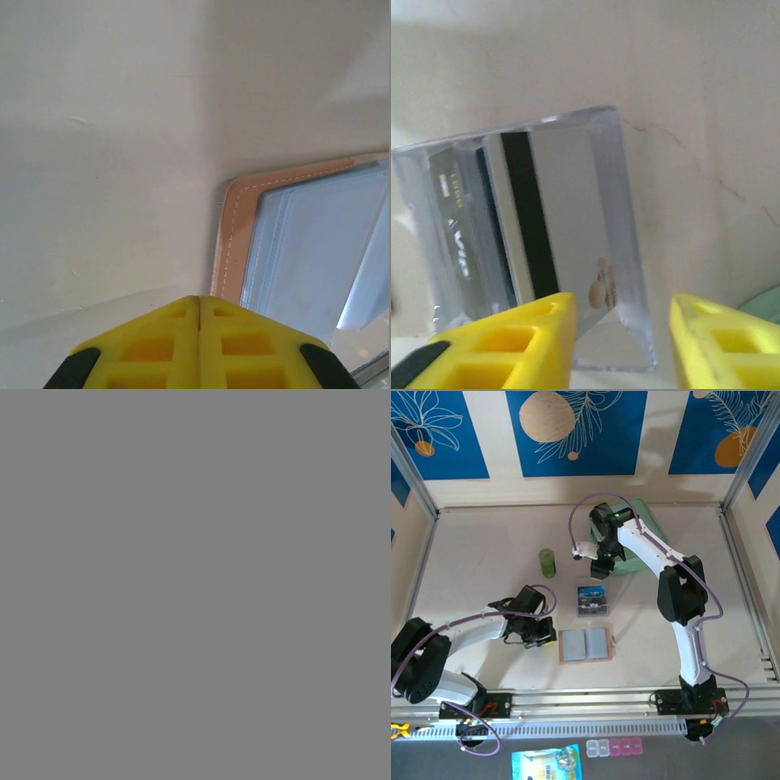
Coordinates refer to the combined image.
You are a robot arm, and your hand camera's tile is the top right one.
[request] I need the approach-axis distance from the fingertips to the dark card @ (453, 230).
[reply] about 6.3 cm
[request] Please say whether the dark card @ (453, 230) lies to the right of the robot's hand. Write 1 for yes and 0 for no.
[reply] 0
